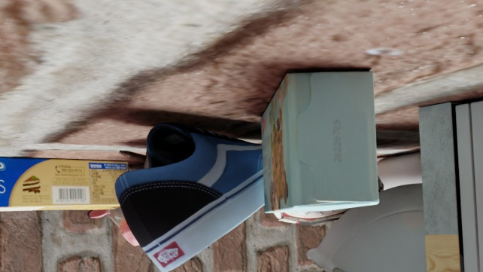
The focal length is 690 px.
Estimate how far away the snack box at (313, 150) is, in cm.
45.2
